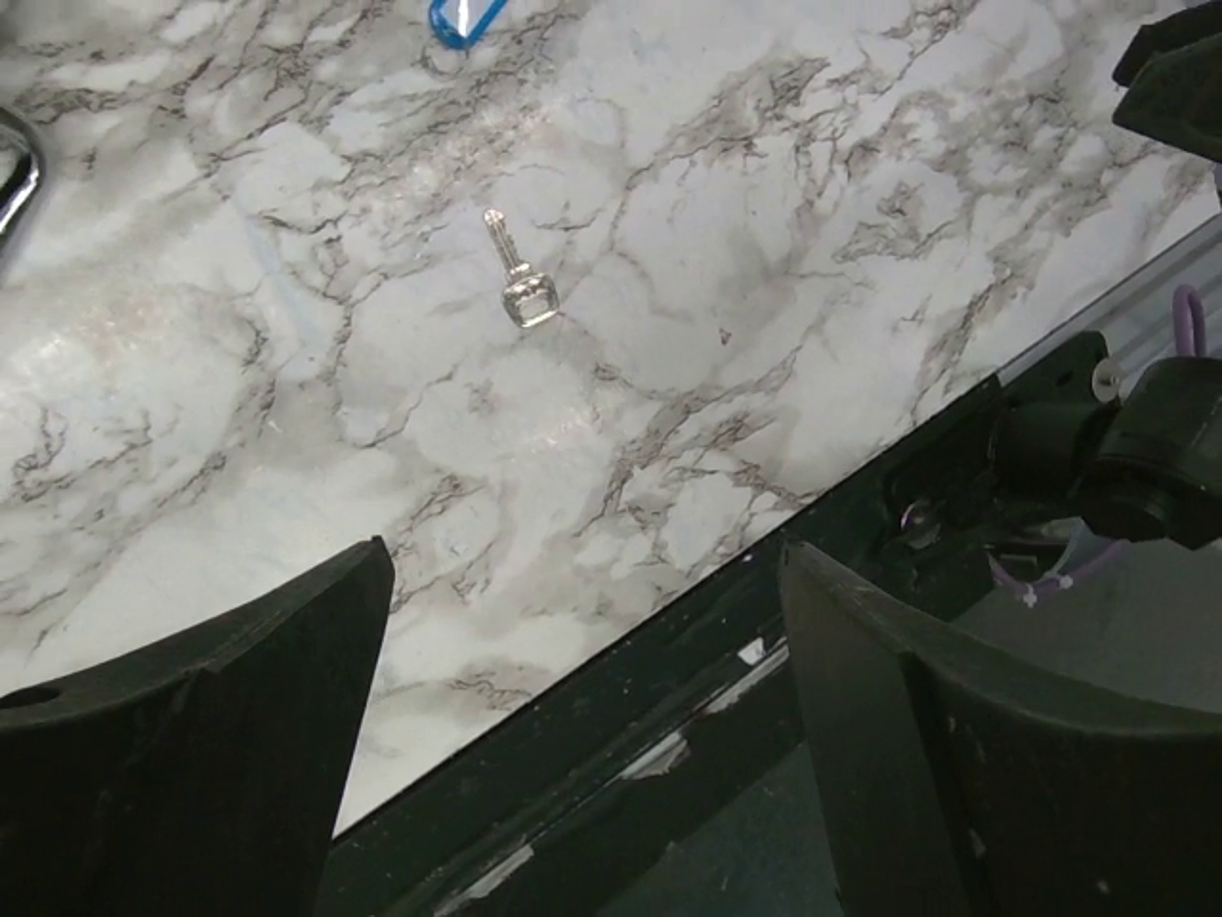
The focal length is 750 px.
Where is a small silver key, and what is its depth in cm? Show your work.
Position in the image: (527, 297)
Edge pixels: (487, 211), (541, 320)
Size in the image = sqrt((541 - 487)**2 + (320 - 211)**2) = 122 px
Physical size ~ 5.3 cm
Distance from the camera = focal length * physical size / size in the image = 750 * 5.3 / 122 = 32.6 cm
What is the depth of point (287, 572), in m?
0.316
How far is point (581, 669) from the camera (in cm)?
38.4
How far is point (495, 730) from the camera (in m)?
0.368
